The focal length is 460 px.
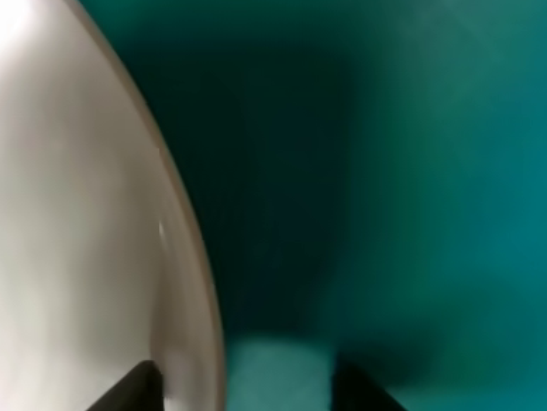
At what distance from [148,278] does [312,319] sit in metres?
0.035

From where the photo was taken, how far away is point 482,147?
0.085 metres

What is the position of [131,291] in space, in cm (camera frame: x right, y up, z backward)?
(-2.8, -1.7, -8.9)

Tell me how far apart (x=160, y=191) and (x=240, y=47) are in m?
0.030

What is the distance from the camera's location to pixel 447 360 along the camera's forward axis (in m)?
0.096

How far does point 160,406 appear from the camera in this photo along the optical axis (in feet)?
0.306

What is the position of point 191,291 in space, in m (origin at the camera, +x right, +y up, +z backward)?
(-0.017, -0.017, -0.090)

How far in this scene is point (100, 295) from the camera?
3.52 inches

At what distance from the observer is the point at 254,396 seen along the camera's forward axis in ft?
0.331

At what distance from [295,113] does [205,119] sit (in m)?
0.017

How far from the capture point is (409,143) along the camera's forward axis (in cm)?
8.5

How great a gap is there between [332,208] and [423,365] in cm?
3.9

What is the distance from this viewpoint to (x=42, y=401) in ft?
0.317

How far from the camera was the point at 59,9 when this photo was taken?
79 millimetres

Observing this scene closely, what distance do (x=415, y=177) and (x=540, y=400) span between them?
5.5cm

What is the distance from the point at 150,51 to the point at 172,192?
0.086ft

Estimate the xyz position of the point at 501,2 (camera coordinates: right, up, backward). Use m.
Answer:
(0.037, 0.034, -0.078)

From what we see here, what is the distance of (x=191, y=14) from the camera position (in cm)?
8.2
